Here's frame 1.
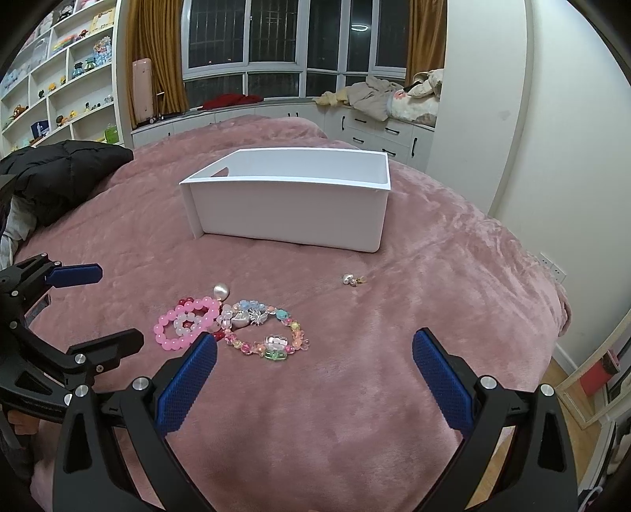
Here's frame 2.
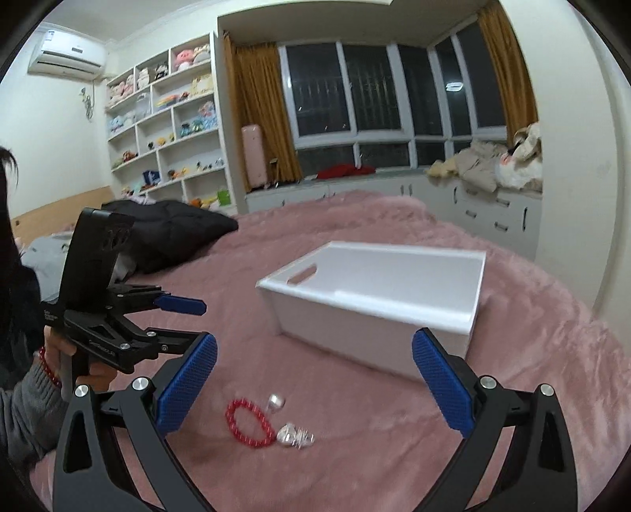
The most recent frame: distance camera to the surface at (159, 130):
55.5 inches
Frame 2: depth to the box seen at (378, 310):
9.0 inches
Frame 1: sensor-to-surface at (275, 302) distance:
10.0 inches
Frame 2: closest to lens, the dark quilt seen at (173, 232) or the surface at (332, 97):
the dark quilt seen at (173, 232)
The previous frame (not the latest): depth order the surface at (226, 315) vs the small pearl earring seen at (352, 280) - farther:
the small pearl earring seen at (352, 280)
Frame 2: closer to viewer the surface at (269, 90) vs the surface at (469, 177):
the surface at (469, 177)
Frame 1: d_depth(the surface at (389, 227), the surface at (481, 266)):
3.3 inches
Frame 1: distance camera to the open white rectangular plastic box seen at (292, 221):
12.3 inches
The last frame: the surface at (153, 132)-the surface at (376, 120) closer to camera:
the surface at (153, 132)
